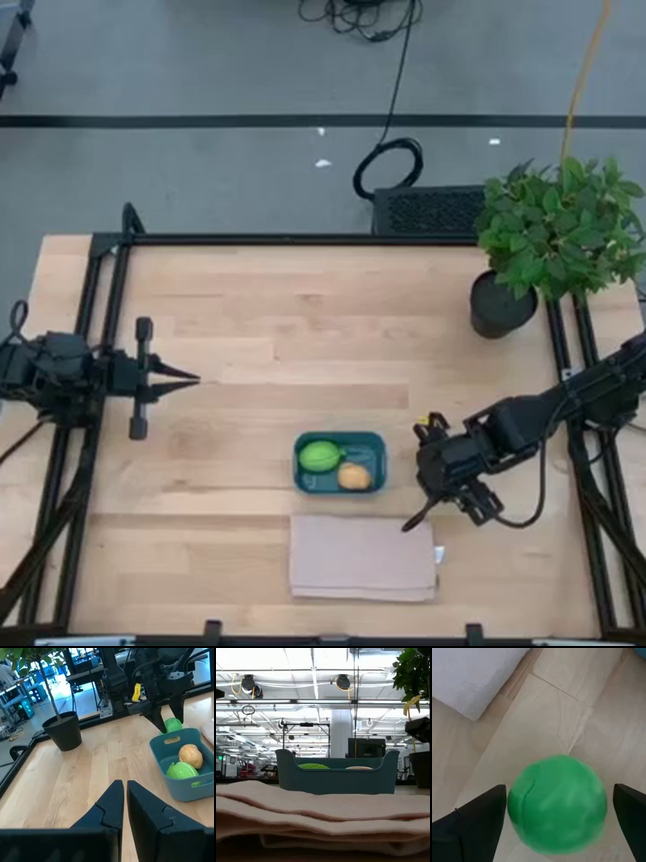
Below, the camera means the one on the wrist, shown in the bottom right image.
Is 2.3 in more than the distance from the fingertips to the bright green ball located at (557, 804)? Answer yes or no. yes
